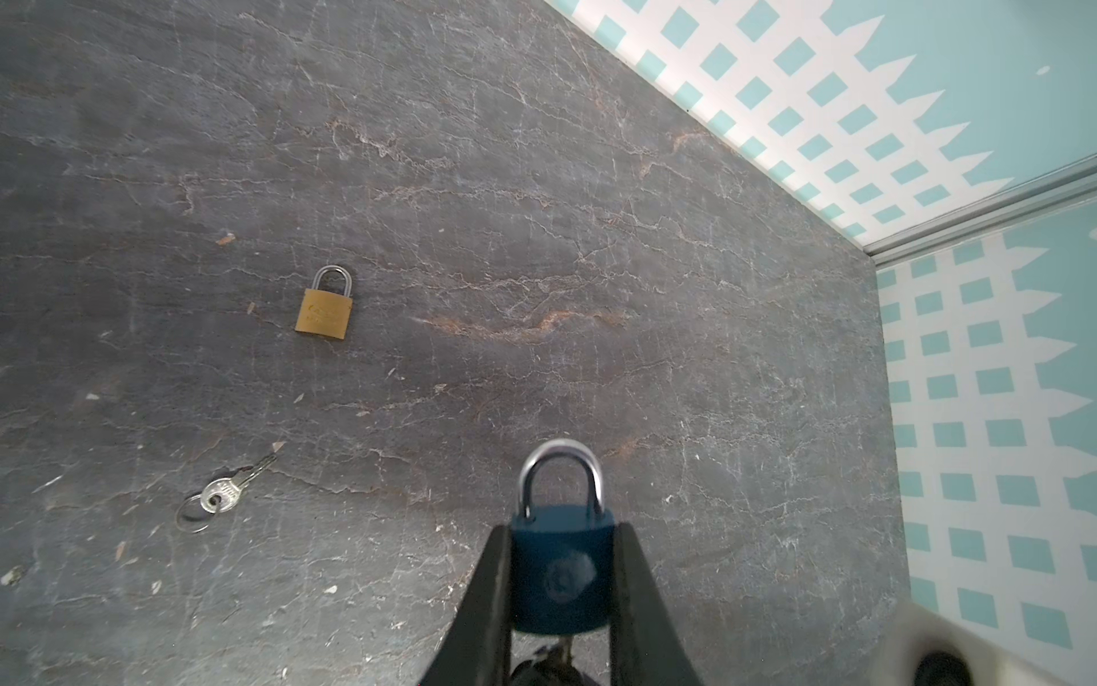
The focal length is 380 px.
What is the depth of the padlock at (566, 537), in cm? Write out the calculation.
True size ≈ 2.2 cm
Edges: (512, 537), (612, 537)
Size in pixels = 612 − 512 = 100 px
Distance = focal length × true size / size in pixels = 380 × 2.2 / 100 = 8.4 cm
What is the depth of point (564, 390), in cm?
29.2
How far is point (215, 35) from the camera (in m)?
0.24
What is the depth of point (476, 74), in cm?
32.2
